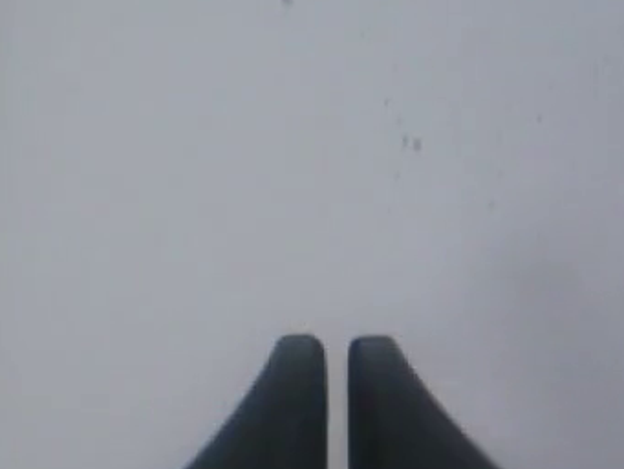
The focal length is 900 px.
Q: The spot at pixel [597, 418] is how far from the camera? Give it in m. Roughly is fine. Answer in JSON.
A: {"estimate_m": 0.64}
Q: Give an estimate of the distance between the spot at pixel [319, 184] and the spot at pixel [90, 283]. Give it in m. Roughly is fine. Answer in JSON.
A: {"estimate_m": 0.17}
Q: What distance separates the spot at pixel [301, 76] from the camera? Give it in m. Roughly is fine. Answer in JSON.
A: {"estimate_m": 0.59}
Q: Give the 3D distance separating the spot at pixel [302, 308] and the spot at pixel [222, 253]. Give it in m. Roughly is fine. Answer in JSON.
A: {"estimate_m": 0.07}
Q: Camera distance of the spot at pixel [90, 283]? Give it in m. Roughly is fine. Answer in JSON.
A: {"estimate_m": 0.62}
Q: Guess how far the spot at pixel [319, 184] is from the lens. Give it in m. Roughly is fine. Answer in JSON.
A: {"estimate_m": 0.60}
